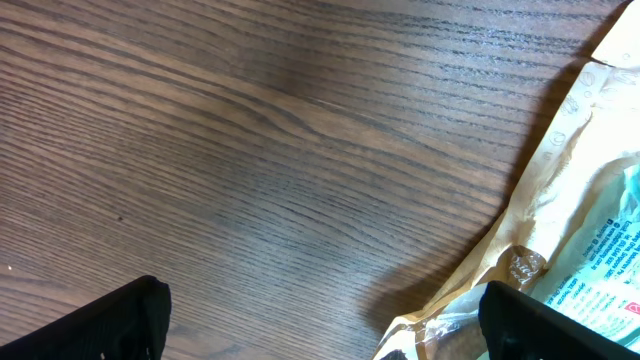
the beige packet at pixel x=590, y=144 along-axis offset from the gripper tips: 5 cm
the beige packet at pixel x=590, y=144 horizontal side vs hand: Right
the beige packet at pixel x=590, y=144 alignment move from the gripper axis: Right: 11 cm, up: 3 cm
